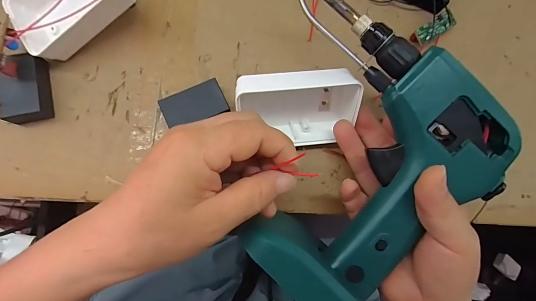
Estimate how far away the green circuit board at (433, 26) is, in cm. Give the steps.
Opposite edges: (411, 41), (451, 11)
Actual size ≈ 4.4 cm
Size in the image = √((451 − 411)² + (41 − 11)²) = 50 px
Focal length ≈ 300 px
Distance from the camera = focal length × actual size ÷ size in the image = 300 × 4.4 ÷ 50 = 26.4 cm
